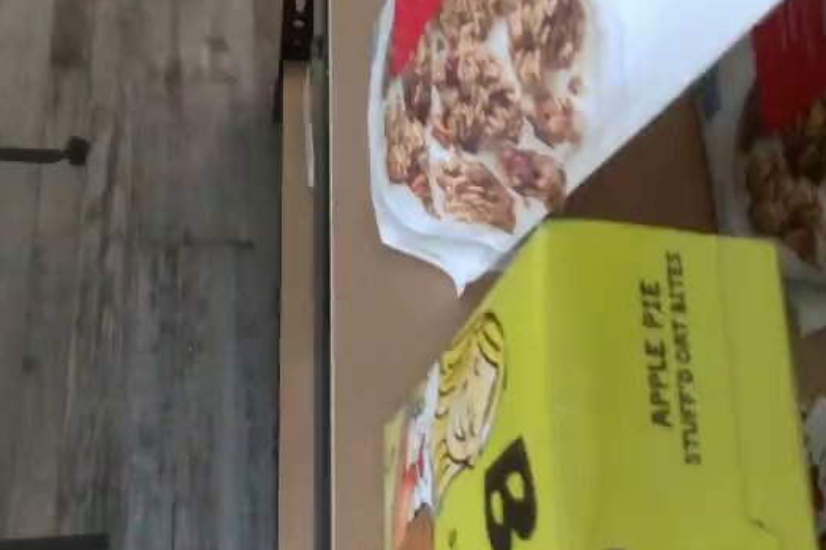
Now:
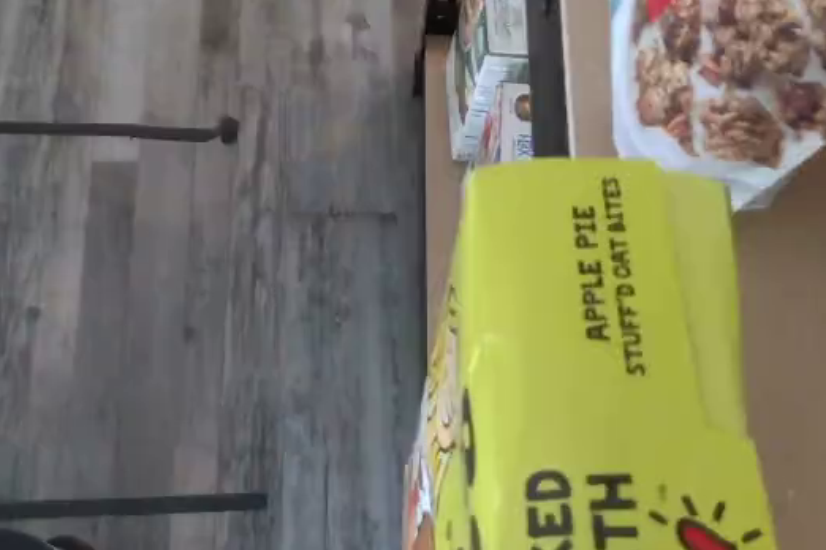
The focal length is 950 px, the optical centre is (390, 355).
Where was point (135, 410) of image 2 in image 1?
out of view
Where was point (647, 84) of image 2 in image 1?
[393, 141]
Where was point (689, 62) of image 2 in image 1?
[423, 121]
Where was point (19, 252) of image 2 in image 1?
out of view
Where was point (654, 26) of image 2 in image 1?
[397, 80]
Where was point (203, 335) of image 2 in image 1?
[44, 367]
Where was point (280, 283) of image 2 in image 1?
[130, 312]
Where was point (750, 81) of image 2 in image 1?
[475, 145]
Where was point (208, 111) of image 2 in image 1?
[56, 132]
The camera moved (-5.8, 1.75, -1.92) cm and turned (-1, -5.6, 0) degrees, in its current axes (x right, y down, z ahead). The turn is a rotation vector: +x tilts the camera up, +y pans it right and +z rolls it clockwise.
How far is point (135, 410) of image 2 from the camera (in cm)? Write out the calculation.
Same point in image 1: out of view, so can't triangulate
Estimated depth ~ 105.5 cm
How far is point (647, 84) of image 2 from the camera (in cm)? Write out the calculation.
Same point in image 1: (393, 141)
Lens distortion: small
Without the rotation = (393, 141) rotated by (1, 5.6, 0) degrees = (486, 122)
Shift in x = 486 - 647 = -161 px
Pixels from centre = 486 - 390 = 96 px
Depth = (focal length * move right - pixels from centre * move ahead) / shift = (950 * (-5.8) - 96 * (-1.92)) / (-161) = (-5510 - (-184.32)) / (-161) = -5325.68 / (-161) = 33.1 cm
